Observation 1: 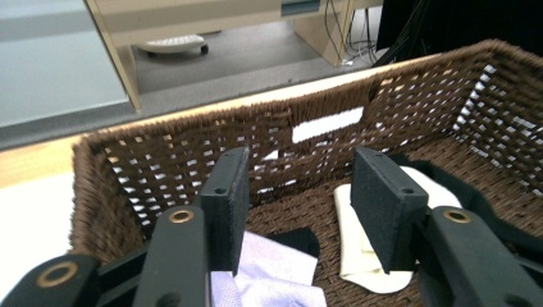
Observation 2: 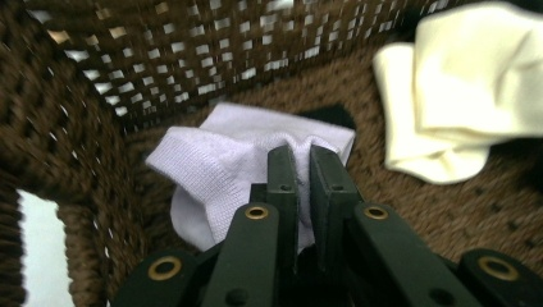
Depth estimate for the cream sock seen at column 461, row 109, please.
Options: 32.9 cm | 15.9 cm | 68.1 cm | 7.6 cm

15.9 cm

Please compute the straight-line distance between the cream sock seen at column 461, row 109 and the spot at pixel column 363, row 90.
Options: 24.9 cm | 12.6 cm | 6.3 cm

6.3 cm

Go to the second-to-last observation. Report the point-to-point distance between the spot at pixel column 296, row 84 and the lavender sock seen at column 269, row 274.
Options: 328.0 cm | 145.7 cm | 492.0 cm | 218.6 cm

145.7 cm

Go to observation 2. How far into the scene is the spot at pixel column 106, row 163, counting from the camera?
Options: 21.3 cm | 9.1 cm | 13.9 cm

13.9 cm

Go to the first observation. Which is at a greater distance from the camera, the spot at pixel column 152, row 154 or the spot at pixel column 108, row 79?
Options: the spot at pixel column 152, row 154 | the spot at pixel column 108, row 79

the spot at pixel column 108, row 79

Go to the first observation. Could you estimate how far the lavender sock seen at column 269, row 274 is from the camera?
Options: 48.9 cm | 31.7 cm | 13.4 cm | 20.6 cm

20.6 cm

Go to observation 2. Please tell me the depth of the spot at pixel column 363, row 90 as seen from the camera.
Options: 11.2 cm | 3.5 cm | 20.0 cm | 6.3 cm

20.0 cm

